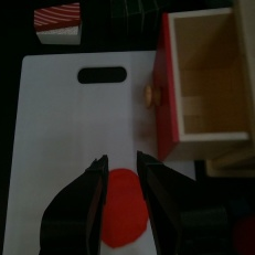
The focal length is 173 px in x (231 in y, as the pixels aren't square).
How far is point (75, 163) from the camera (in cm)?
26.6
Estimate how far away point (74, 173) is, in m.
0.26
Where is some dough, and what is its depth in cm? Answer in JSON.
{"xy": [126, 217], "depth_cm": 23.9}
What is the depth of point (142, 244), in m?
0.24
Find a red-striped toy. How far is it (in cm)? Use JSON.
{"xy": [59, 15], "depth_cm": 29.4}
